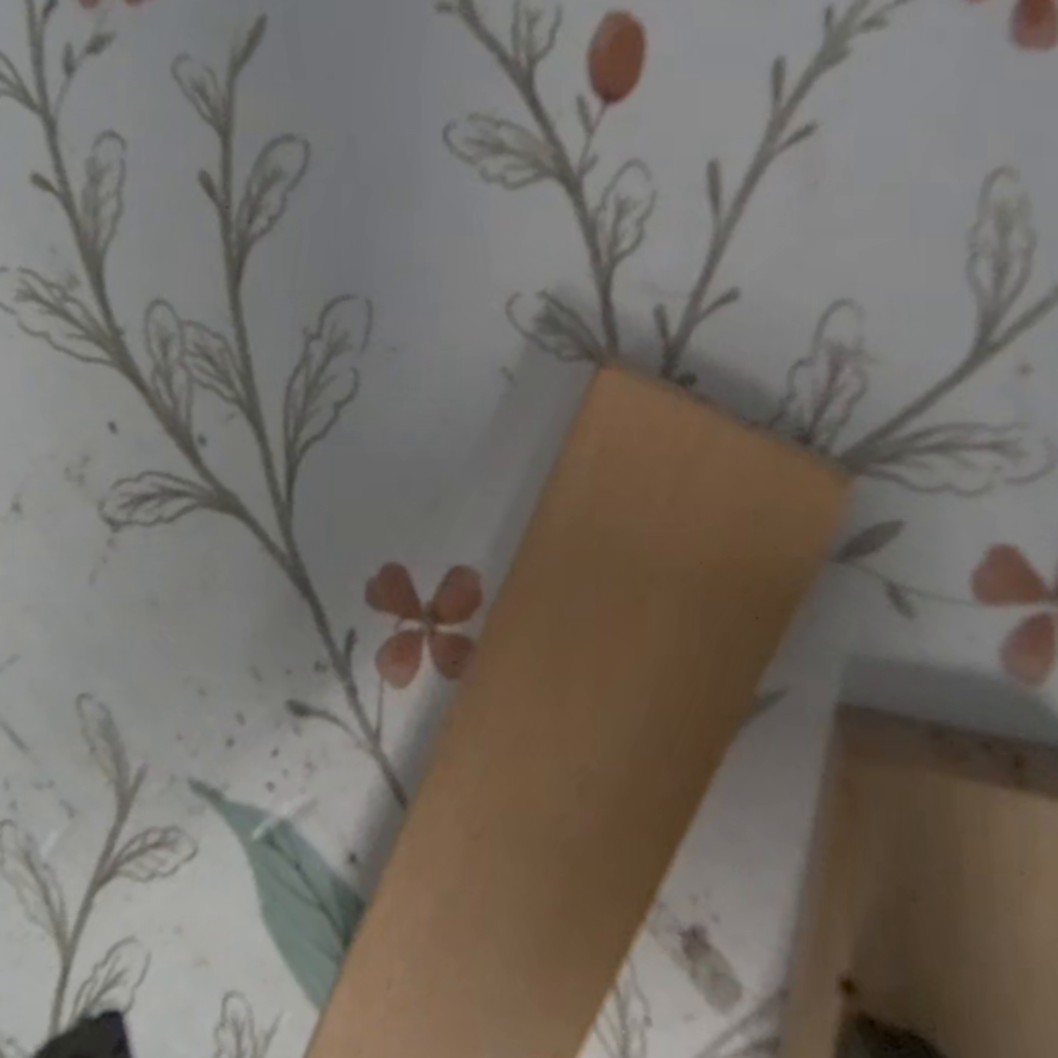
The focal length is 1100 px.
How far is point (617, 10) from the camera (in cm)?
10.9
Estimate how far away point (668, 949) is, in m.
0.117
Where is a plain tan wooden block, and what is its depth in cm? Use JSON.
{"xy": [680, 529], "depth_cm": 9.9}
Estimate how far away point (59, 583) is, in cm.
12.9
